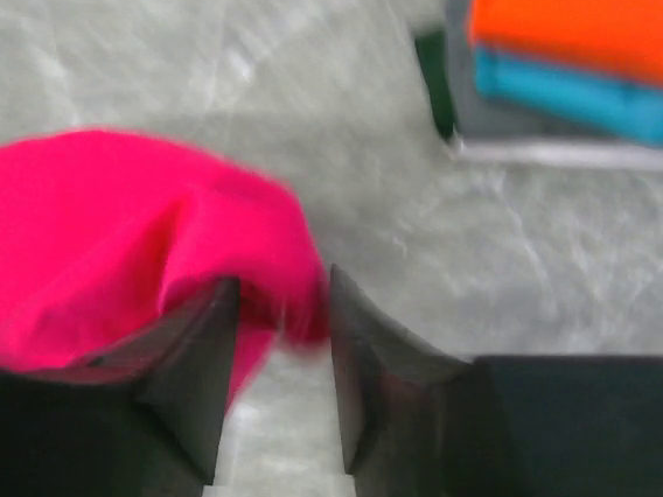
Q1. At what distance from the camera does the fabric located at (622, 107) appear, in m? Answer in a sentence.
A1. Measured from the camera, the fabric located at (622, 107) is 0.271 metres away.

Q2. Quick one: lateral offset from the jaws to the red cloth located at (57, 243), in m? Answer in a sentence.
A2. The arm's lateral step to align the jaws with the red cloth located at (57, 243) is 0.170 metres to the left.

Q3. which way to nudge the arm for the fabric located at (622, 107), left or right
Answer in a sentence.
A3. The fabric located at (622, 107) is positioned to the gripper's right.

